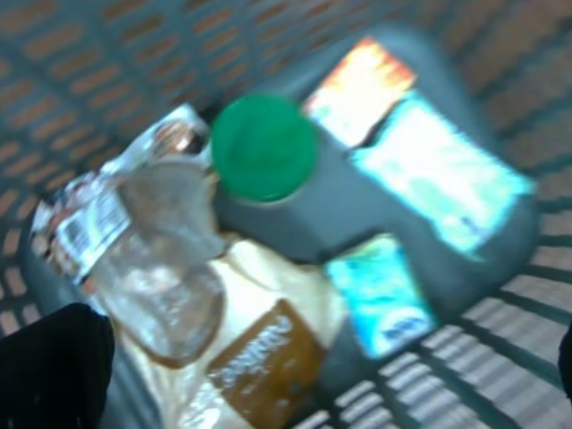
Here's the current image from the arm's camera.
1. Suppose the green lid @ <264, 149> is to be moved into the pale green packet @ <369, 273>'s column of the photo. Is the needed shift toward the left?
No.
2. Which piece, right or left, would the green lid @ <264, 149> land in if the picture were sliced top to bottom at a point between the green lid @ <264, 149> and the pale green packet @ <369, 273>?
Left.
